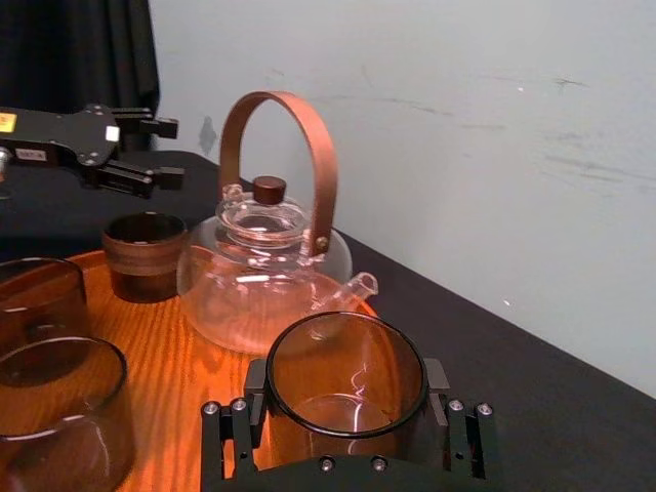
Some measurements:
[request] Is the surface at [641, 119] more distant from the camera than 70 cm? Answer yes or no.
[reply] No.
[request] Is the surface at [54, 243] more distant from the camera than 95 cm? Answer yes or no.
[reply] No.
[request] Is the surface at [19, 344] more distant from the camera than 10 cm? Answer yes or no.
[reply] Yes.
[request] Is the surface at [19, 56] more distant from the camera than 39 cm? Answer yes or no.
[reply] Yes.
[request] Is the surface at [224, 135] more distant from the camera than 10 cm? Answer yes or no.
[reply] Yes.
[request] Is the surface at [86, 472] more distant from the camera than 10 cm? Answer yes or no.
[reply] Yes.
